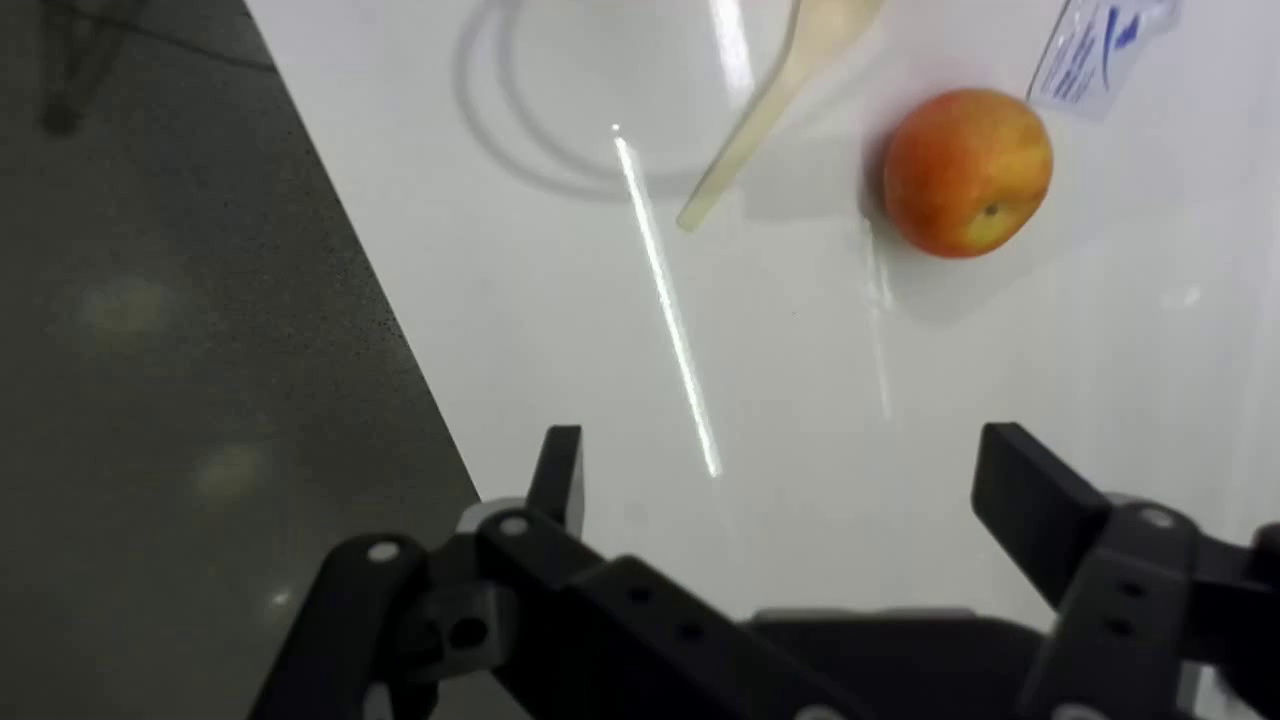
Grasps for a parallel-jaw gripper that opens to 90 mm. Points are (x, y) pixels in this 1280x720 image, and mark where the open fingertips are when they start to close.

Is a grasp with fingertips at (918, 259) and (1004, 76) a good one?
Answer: Yes

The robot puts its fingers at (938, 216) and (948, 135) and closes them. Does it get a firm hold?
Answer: No

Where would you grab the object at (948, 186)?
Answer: [[910, 258], [1008, 78]]

